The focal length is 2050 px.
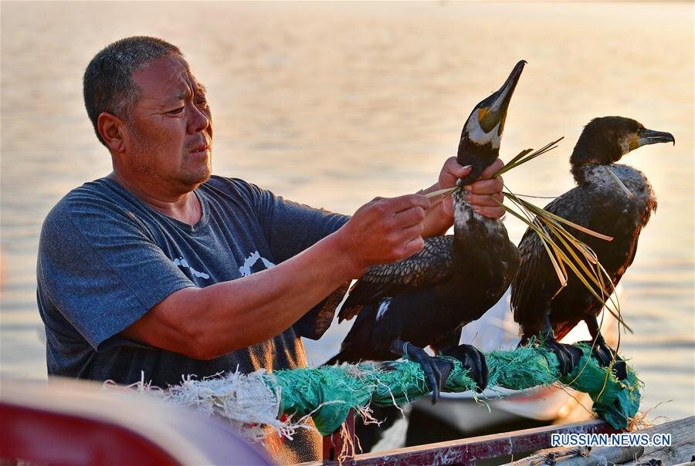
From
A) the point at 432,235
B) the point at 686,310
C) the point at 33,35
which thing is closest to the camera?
the point at 432,235

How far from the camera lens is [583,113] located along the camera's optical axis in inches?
1201

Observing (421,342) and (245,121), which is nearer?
(421,342)

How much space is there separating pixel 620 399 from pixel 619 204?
28.7 inches

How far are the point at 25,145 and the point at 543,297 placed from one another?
735 inches

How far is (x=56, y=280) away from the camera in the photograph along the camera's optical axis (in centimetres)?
486

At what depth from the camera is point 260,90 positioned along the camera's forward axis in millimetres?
35219

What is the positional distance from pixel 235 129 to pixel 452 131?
2886 millimetres

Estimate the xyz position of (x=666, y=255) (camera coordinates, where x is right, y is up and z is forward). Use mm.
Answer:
(2987, -214, 19266)

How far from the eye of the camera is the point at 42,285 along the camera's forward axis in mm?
5000

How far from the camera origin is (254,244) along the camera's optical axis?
5.86m

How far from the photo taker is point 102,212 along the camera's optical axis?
16.1 feet

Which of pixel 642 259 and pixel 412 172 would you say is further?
pixel 412 172

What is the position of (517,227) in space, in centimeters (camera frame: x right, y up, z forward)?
(118, 3, 1431)

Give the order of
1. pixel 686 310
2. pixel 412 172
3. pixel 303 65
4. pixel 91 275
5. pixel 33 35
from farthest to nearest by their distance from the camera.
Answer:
pixel 33 35, pixel 303 65, pixel 412 172, pixel 686 310, pixel 91 275

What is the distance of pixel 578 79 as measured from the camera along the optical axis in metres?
39.0

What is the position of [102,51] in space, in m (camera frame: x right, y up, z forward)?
(-0.63, 0.47, 5.27)

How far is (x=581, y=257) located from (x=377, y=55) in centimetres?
4343

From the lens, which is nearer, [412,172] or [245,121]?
[412,172]

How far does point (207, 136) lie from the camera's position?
5.44 metres

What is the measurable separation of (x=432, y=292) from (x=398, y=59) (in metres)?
41.8

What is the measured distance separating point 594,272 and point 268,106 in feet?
84.6

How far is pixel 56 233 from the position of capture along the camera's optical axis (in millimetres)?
4859
